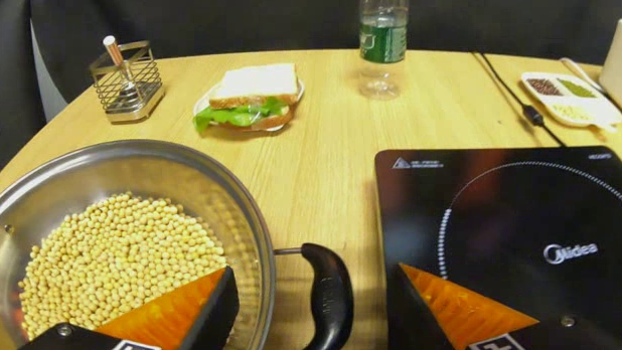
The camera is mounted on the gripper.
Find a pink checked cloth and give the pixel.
I can't spot any pink checked cloth.
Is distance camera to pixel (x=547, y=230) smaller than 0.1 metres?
No
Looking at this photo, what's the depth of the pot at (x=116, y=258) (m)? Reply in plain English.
The camera is 0.212 metres from the pot at (x=116, y=258).
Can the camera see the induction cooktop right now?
Yes
